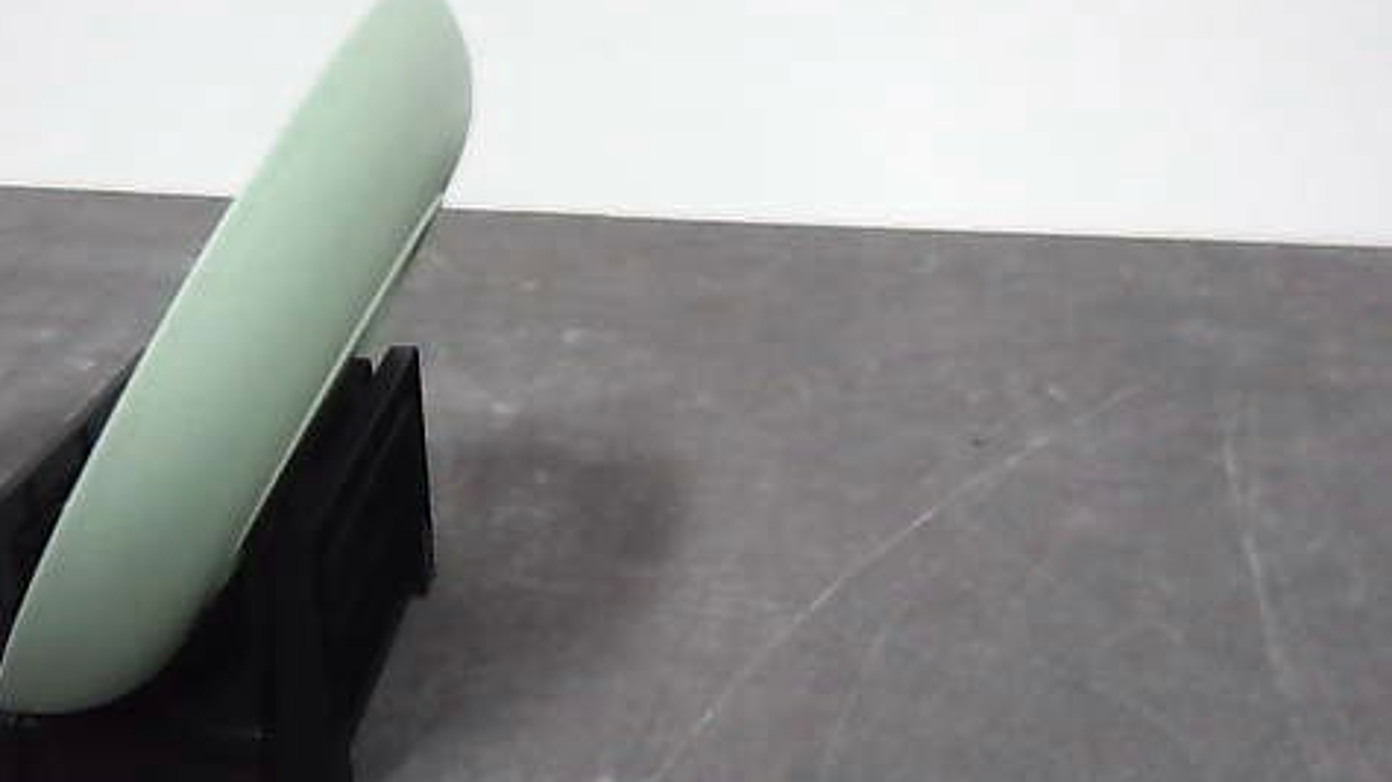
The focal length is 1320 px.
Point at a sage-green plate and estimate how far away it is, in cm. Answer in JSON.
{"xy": [300, 262], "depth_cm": 24.0}
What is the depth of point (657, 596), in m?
0.413
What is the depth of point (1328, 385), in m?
0.554
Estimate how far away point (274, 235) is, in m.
0.236
